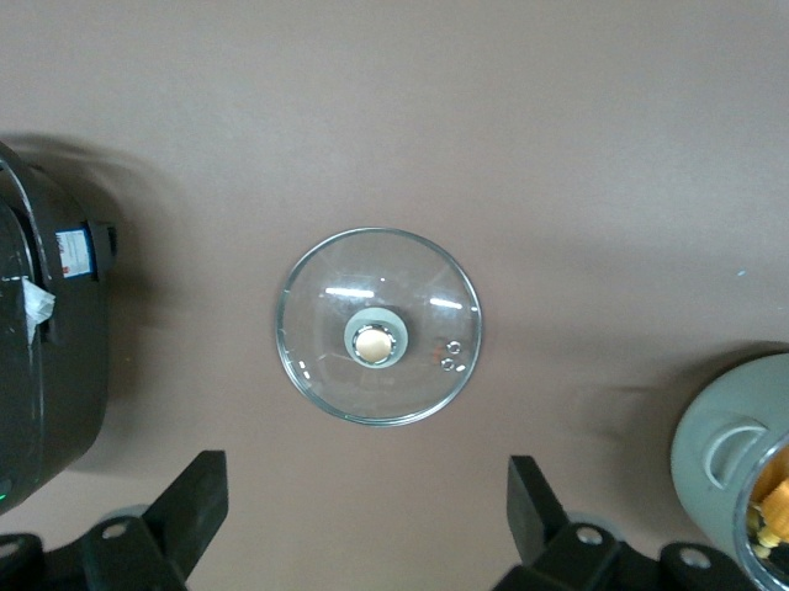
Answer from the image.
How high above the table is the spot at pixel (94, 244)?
Its height is 6.8 cm.

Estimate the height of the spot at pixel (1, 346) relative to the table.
It's 17.5 cm up.

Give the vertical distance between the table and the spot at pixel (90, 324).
It's 8.0 cm up.

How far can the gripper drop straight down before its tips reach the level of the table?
The tips are 39.7 cm up.

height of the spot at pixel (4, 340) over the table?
Its height is 17.4 cm.

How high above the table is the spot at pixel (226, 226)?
It's 0.0 cm up.

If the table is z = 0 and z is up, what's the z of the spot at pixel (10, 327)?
It's 16.9 cm up.

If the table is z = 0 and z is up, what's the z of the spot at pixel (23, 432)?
It's 16.4 cm up.

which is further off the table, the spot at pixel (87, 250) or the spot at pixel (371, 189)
The spot at pixel (87, 250) is higher.

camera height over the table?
The camera is at 54.3 cm.

